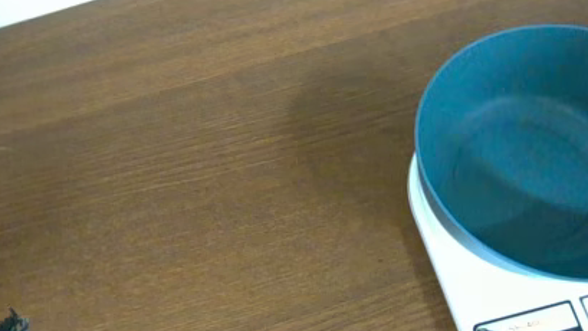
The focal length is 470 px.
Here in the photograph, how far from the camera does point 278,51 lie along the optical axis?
0.461 m

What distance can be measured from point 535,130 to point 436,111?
0.286 ft

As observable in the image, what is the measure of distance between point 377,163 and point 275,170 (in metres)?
0.087

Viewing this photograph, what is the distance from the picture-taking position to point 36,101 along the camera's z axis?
45.8 cm

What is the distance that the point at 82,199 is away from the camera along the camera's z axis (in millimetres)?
407

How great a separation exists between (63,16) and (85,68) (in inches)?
3.27

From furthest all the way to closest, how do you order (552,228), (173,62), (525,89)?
(173,62) > (525,89) > (552,228)

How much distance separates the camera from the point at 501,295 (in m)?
0.328

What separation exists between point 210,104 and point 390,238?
0.669ft

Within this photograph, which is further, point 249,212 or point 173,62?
point 173,62

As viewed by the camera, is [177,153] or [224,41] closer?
[177,153]

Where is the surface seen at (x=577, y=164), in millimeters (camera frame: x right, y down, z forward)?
(199, 0, 346)

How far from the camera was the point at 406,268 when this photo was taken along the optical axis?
1.190 ft

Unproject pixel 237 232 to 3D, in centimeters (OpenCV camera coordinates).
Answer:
(-4.7, 5.6, 38.4)

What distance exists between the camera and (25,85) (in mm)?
467

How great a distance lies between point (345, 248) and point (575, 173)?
0.558 feet

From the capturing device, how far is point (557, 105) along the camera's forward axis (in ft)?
1.163

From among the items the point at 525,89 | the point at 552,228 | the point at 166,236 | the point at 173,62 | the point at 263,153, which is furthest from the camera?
the point at 173,62

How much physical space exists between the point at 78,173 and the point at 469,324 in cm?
34.8

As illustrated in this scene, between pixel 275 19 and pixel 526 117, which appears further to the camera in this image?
pixel 275 19

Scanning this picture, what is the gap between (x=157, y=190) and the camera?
15.97 inches

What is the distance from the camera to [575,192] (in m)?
0.339

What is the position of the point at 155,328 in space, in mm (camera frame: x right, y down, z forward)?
(-109, 129, 354)
